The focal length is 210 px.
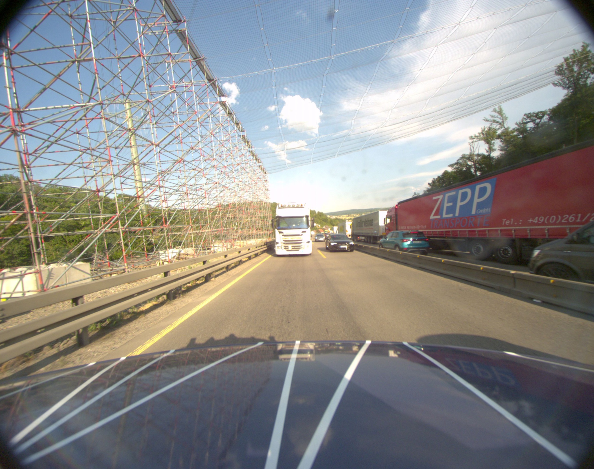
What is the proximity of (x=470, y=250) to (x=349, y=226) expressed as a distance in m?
34.2

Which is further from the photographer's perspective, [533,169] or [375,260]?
[375,260]

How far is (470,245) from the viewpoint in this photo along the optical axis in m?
10.5

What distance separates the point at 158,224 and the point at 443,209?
73.5 feet

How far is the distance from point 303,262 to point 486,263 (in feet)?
29.1

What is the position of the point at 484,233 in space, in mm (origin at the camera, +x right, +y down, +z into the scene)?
(8540, -169, 9581)

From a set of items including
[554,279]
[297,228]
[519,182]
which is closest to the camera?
[554,279]

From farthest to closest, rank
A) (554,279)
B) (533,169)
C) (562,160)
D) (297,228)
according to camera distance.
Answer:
1. (297,228)
2. (533,169)
3. (562,160)
4. (554,279)

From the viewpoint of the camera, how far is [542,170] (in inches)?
284

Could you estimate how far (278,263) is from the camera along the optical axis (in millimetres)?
11955

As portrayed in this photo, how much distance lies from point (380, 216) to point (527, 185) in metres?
15.4

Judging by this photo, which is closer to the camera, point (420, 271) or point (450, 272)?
point (450, 272)

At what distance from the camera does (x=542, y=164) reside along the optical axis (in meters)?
7.23

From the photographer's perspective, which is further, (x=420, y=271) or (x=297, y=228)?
(x=297, y=228)

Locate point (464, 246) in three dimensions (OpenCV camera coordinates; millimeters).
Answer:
(8622, 525, 10817)

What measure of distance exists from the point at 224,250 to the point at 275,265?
11.9 meters

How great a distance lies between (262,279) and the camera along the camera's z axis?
781 centimetres

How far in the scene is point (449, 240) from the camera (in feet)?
41.2

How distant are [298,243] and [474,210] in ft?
30.6

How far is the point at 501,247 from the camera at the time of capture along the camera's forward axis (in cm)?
879

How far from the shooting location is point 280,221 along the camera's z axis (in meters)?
15.5

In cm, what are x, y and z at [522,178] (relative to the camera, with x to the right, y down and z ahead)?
(847, -220, 789)

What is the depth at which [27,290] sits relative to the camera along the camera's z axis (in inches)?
230
